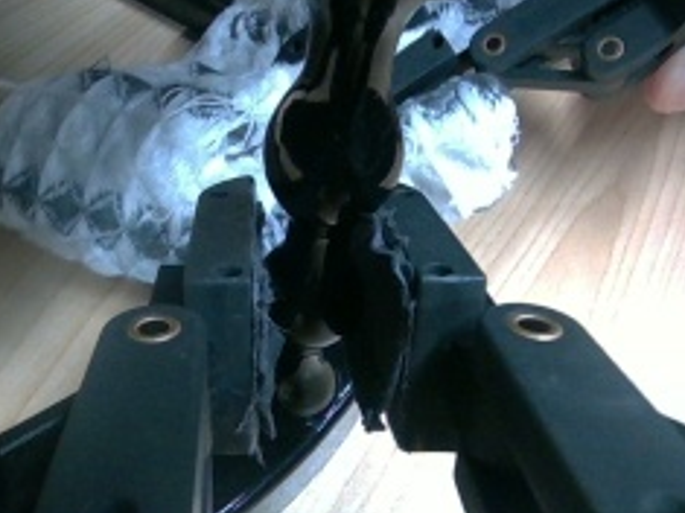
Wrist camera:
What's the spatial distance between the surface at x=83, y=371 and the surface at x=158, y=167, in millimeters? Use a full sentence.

As the crow flies, the surface at x=83, y=371 to the surface at x=158, y=167 is 50 millimeters.

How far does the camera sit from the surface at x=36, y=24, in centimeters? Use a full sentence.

The surface at x=36, y=24 appears at a camera distance of 21.5 centimeters.

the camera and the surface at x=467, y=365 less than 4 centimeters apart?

no

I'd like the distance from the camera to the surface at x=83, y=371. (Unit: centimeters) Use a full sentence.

The surface at x=83, y=371 sits 13.7 centimeters from the camera.

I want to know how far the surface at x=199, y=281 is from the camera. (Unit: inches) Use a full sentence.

Looking through the camera, the surface at x=199, y=281 is about 3.1 inches away.

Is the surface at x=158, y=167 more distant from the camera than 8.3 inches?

no

